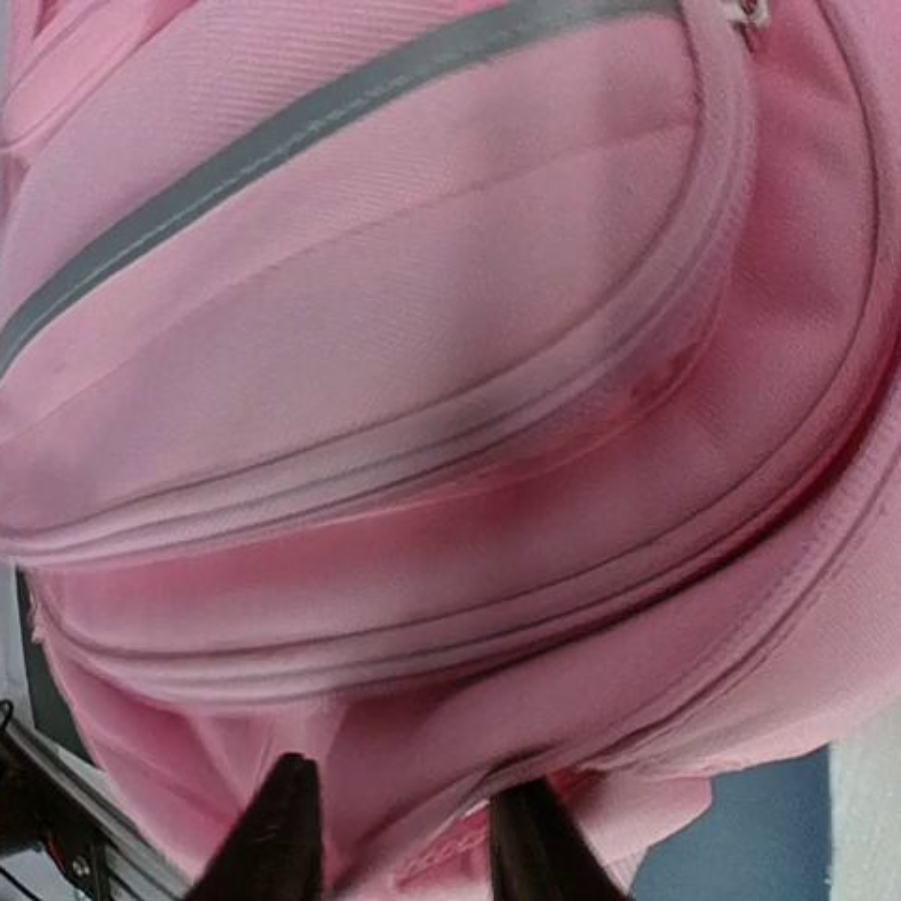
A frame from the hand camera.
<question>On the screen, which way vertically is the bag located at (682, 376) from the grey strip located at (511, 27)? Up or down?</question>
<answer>Down.</answer>
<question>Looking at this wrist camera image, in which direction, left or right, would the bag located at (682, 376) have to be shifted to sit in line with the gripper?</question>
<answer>Left.</answer>
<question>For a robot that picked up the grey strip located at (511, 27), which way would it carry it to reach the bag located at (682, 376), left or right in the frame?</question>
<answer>Right.</answer>
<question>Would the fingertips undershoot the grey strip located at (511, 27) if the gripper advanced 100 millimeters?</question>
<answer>No.</answer>
